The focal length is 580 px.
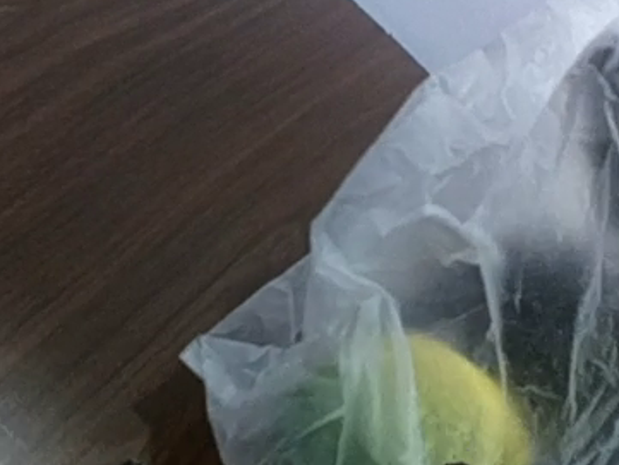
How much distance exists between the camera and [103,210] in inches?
9.22

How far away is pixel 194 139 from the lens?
0.935 ft

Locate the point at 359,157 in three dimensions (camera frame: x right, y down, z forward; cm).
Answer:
(3.1, -4.7, 35.8)

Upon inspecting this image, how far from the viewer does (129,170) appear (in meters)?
0.25

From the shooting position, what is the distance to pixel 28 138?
0.745ft

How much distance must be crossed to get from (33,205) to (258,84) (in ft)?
0.55

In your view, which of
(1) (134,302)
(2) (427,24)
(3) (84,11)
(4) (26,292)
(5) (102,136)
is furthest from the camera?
(2) (427,24)

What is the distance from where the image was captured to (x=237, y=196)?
0.28 m

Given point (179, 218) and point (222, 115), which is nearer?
point (179, 218)

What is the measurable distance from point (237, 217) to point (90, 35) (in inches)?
4.97

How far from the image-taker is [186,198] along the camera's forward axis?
26.3 cm

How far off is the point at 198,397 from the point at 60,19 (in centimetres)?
20.4

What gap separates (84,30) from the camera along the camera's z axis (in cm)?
27.7

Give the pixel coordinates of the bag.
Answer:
(309, 402)

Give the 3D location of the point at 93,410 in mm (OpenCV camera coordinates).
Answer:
(-76, 64, 190)

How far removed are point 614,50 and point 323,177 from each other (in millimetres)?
230

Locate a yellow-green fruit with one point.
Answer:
(472,409)

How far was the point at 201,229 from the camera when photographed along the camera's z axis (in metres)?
0.26

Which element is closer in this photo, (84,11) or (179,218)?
(179,218)
